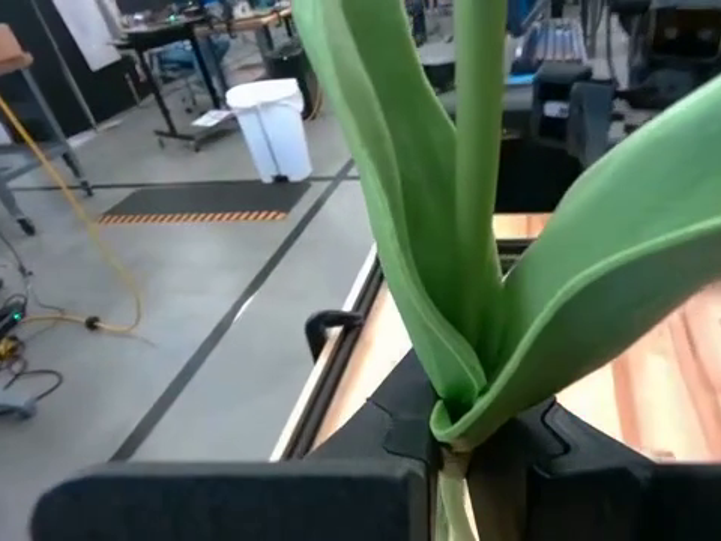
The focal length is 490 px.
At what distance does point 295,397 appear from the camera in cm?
172.8

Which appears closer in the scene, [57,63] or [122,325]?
[122,325]

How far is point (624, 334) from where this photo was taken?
6.5 centimetres

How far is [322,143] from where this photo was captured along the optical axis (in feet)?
12.286

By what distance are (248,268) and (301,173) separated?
1016 mm

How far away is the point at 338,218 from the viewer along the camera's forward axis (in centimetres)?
275.1

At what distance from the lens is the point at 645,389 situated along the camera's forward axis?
48.8cm

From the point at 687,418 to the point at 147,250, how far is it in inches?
112.74

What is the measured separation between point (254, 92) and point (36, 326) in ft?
5.720

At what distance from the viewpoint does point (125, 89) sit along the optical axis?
5.014 metres

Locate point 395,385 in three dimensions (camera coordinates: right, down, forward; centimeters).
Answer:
(0.6, 1.9, 8.0)

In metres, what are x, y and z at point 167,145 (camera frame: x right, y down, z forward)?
(-1.642, -1.075, 4.326)

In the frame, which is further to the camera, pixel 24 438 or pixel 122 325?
pixel 122 325

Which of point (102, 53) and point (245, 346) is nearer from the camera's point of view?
point (245, 346)

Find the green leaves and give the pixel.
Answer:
(550, 286)

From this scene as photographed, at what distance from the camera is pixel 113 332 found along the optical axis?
226.7 centimetres

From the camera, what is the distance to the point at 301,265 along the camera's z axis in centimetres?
242.4

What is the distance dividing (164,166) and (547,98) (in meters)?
3.980
